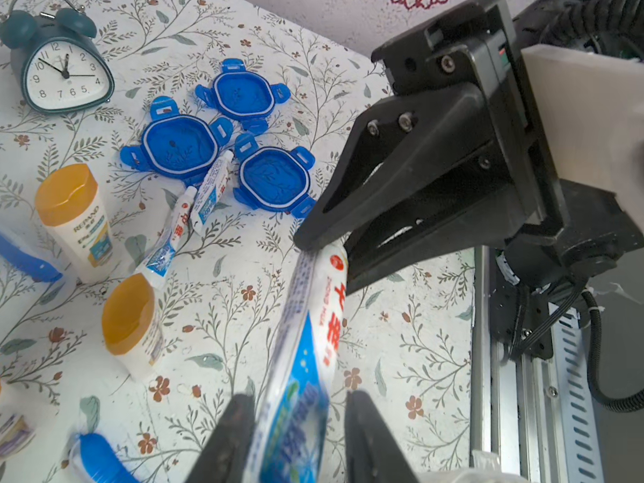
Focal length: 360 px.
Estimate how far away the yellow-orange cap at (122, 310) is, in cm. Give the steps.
Real size ≈ 2.8 cm
Edges: (107, 299), (147, 329)
Size in pixels = √((147 − 107)² + (329 − 299)²) = 50 px
Depth = focal length × real size ÷ size in pixels = 360 × 2.8 ÷ 50 = 20.2 cm
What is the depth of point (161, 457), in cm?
26.8
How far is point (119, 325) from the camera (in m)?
0.21
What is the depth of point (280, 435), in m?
0.08
